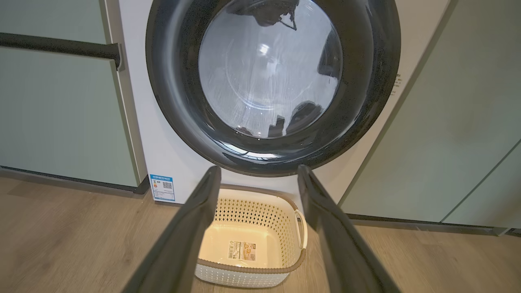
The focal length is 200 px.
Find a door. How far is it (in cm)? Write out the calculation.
Position in the image: (366, 101)
Edge pixels: (152, 88), (391, 88)
Size in pixels = 391 − 152 = 239 px
Real size ≈ 48.5 cm
Distance = focal length × real size ÷ size in pixels = 200 × 48.5 ÷ 239 = 40.6 cm
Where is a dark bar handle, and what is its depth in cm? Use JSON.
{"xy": [60, 47], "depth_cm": 39.4}
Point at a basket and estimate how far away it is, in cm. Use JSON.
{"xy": [252, 243], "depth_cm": 61.4}
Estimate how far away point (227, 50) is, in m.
0.411
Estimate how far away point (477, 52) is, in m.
0.376
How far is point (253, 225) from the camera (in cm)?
65.7
